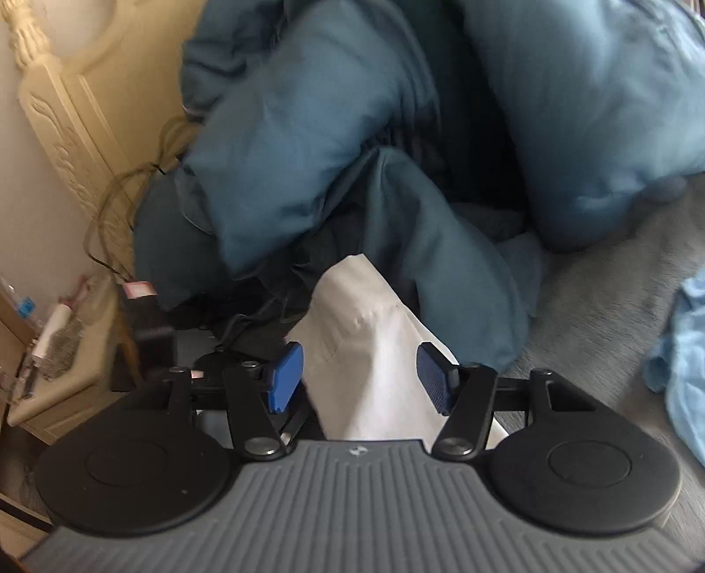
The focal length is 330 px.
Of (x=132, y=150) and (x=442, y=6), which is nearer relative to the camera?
(x=442, y=6)

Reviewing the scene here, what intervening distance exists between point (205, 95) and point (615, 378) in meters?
0.44

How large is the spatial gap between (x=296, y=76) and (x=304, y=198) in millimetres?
78

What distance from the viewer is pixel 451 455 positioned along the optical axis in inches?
2.19

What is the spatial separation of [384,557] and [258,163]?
0.635 feet

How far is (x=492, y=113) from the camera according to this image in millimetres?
210

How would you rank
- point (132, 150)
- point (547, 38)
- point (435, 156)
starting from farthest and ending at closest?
point (132, 150)
point (435, 156)
point (547, 38)

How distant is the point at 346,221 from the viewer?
224mm

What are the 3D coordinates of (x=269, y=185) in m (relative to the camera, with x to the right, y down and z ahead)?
(-0.055, -0.058, 0.188)

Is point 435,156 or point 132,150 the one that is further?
point 132,150

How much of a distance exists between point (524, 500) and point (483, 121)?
0.24 m

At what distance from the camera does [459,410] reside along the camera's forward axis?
0.230ft

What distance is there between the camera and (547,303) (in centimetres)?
24.0

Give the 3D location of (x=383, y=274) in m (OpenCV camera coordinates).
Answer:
(0.016, -0.005, 0.217)

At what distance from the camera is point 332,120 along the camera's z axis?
18.2 cm

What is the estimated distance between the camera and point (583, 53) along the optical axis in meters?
0.13

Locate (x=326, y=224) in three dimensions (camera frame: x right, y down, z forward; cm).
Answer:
(-2.4, -4.1, 23.1)

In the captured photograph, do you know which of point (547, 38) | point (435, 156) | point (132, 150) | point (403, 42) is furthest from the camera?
point (132, 150)

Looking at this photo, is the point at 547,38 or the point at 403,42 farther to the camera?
the point at 403,42

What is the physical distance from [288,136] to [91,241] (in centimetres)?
62.1

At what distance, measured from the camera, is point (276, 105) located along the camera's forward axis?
0.17m

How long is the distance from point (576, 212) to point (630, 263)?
0.328 feet

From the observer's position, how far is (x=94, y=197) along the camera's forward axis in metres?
0.47
